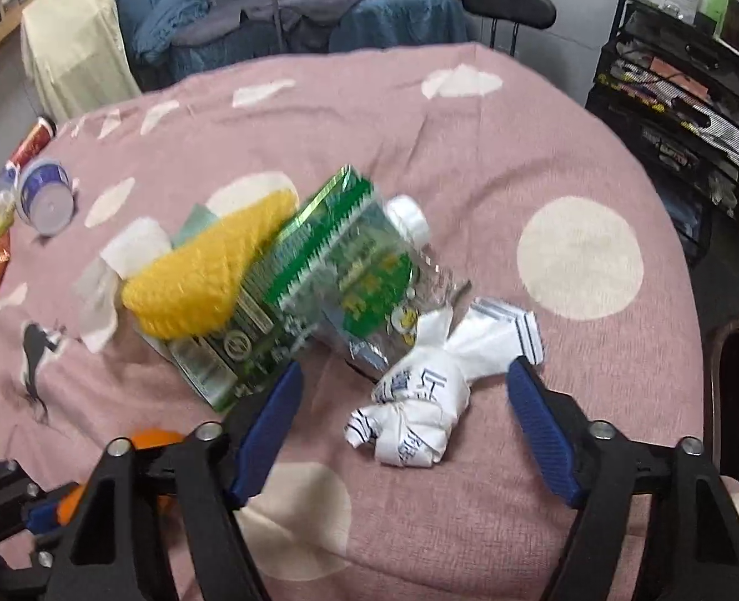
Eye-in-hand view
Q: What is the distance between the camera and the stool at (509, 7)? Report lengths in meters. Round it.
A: 0.68
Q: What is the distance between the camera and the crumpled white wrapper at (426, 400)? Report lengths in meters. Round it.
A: 0.12
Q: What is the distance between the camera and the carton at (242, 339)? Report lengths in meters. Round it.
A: 0.14
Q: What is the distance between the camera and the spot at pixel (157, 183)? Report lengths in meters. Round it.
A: 0.24
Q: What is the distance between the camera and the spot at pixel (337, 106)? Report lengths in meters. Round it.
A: 0.23
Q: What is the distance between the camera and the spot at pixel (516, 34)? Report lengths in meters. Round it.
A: 0.77
